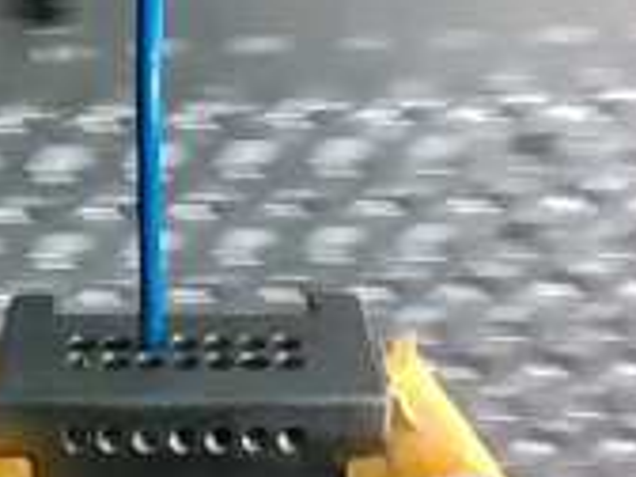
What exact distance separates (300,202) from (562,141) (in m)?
0.055

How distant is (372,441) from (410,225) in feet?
0.439

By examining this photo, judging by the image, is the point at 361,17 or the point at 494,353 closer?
the point at 361,17

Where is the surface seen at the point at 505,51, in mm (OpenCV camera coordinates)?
(37, -38, 237)

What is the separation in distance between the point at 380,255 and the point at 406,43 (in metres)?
0.047

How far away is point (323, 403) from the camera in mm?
117

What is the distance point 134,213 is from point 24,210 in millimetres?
24

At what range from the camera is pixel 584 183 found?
0.822 ft

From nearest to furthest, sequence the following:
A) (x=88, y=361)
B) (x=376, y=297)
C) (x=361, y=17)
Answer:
(x=88, y=361)
(x=361, y=17)
(x=376, y=297)

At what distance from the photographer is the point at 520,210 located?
0.825ft

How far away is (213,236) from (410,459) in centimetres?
13.3

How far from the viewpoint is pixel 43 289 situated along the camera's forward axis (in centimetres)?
24.5

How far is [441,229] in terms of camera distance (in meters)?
0.251

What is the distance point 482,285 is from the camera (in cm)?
25.7

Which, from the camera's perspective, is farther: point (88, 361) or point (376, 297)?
point (376, 297)

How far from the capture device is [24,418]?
0.113 metres

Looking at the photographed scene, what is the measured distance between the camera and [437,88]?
0.239m

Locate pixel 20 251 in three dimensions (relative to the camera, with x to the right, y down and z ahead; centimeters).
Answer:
(-6.4, 0.3, 24.1)

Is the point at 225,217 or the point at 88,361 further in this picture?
the point at 225,217

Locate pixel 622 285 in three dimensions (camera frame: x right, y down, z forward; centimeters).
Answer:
(6.6, 1.0, 26.1)

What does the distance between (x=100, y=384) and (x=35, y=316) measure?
0.014m

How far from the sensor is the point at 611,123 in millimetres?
246

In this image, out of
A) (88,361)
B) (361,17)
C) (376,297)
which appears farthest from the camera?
(376,297)
